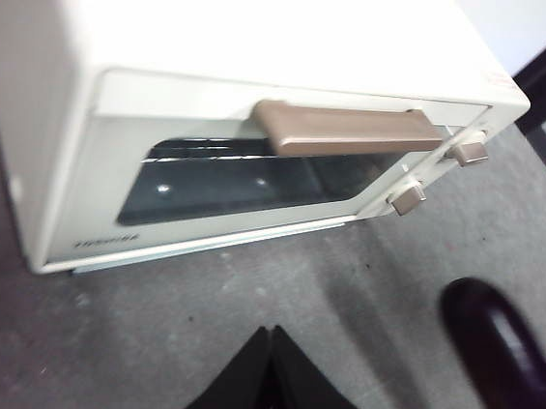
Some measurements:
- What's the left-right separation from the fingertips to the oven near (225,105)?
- 22mm to the left
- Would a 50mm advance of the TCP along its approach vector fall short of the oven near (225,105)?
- yep
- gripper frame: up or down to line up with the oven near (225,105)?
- up
